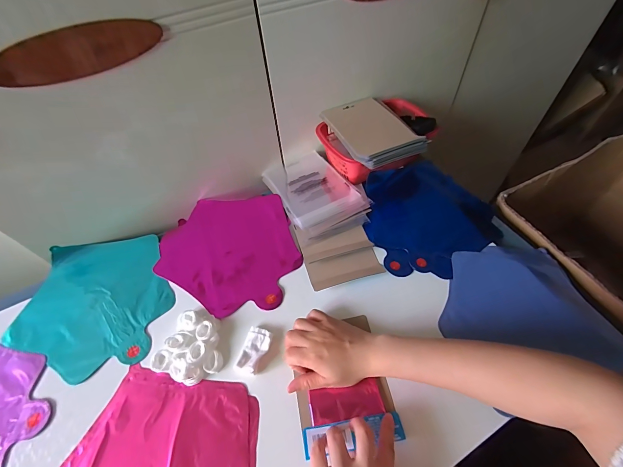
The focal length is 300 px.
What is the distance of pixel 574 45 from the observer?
88.3cm

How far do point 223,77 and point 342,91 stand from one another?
0.278 metres

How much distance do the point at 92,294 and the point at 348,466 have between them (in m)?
0.458

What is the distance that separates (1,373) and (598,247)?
142.4cm

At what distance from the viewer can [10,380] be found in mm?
402

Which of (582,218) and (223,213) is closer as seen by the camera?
(223,213)

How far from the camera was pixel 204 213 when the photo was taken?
1.863ft

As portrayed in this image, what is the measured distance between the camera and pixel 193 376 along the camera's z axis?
1.255 ft

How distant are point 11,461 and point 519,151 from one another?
1.578 metres

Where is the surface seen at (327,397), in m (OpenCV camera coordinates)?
(0.020, 0.201, 0.359)

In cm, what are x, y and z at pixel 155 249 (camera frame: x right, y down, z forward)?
(-27.5, 2.9, 52.0)

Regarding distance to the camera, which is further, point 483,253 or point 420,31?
point 420,31

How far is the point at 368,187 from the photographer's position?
0.559m

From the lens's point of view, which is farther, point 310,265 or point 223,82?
point 223,82

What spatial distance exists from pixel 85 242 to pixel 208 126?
0.359 m

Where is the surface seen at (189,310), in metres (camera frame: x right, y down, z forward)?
(-0.180, 0.114, 0.436)

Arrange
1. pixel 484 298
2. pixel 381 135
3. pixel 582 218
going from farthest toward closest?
pixel 582 218 > pixel 381 135 > pixel 484 298

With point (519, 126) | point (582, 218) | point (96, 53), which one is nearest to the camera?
point (96, 53)

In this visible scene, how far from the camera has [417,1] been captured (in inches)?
23.20

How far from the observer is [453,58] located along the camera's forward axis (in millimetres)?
654

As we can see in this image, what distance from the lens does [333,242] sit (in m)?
0.509

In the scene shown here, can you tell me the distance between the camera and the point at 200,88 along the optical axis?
0.684m

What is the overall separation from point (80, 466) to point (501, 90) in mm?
1453
